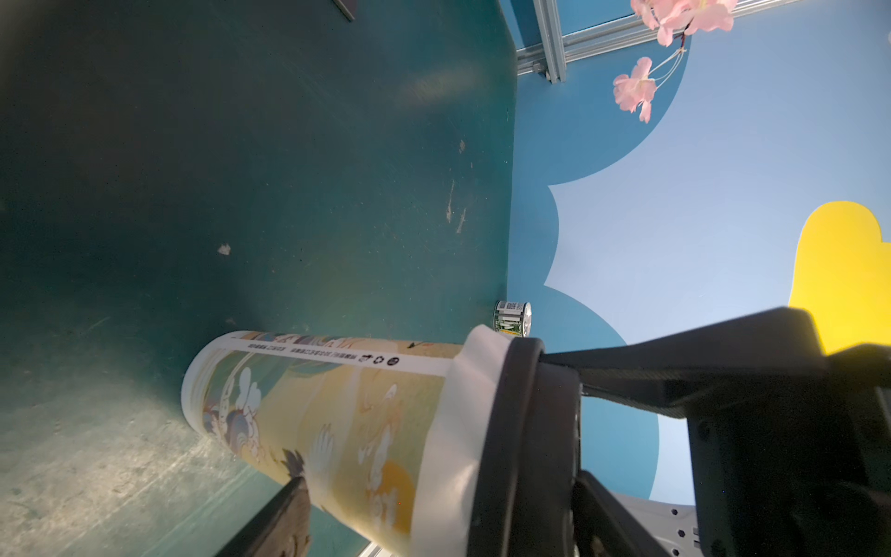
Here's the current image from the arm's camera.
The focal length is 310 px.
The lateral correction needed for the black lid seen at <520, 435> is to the right.
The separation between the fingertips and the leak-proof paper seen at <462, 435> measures 0.021 m.
